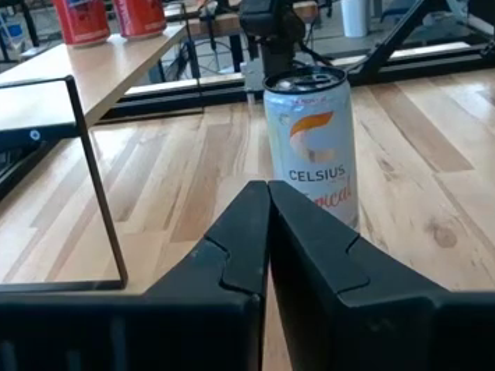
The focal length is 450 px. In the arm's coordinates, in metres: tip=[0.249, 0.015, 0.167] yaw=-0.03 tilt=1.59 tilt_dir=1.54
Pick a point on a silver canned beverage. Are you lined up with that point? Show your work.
Silver canned beverage: pixel (307, 92)
Where the gripper would land if it went straight down: below the picture
Gap right in the picture ~ 0.034 m
Gap up in the picture ~ 0.173 m
Picture right, in the arm's axes = (cos(yaw), sin(yaw)) = (cos(-0.03), sin(-0.03)) = (1.000, -0.030)
Picture up, in the arm's axes = (-sin(yaw), cos(yaw)) = (0.030, 1.000)
Move = gap right * picture right + gap up * picture up = 0.034 * (1.000, -0.030) + 0.173 * (0.030, 1.000) = (0.039, 0.172) m
Goal = tip + move = (0.249, 0.015) + (0.039, 0.172) = (0.288, 0.187) m
Distance to move = sqrt(0.039**2 + 0.172**2) = 0.176 m
Lined up (within 0.02 m)? 0.176 >= 0.02, so no
